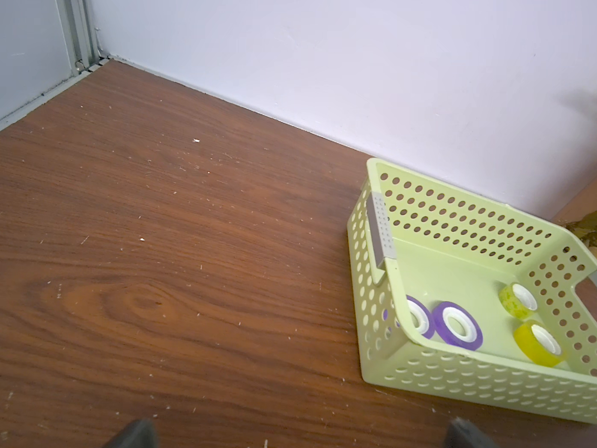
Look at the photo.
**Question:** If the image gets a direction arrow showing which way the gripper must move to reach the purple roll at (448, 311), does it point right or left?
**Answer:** Right.

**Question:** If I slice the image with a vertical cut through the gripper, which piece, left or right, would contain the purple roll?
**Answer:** Right.

